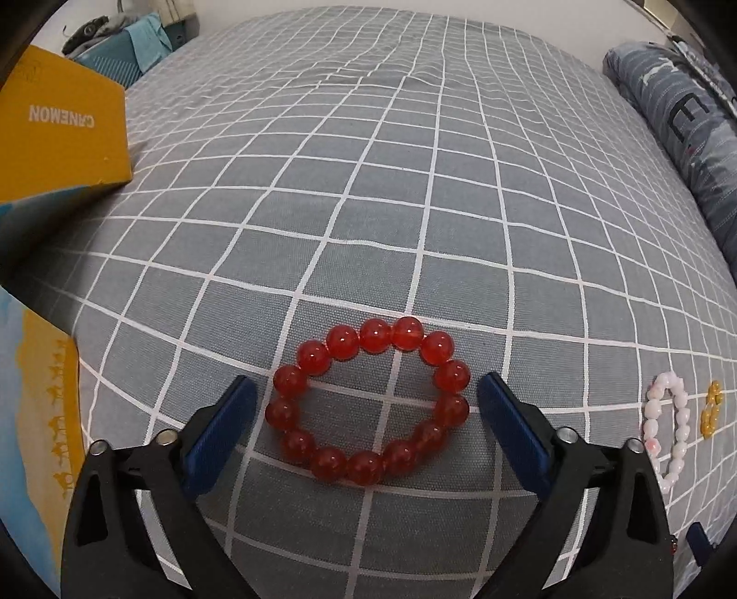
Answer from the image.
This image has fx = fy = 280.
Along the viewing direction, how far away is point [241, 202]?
Roughly 15.7 centimetres.
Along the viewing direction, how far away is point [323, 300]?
Roughly 12.5 centimetres.
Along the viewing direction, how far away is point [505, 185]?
Roughly 17.4 centimetres.
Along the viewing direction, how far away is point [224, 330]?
Roughly 11.6 centimetres.
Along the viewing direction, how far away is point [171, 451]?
Roughly 5.4 centimetres.
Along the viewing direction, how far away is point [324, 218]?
Roughly 15.1 centimetres.
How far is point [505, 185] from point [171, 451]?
Roughly 23.0 centimetres.
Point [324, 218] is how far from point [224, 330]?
Roughly 8.0 centimetres.
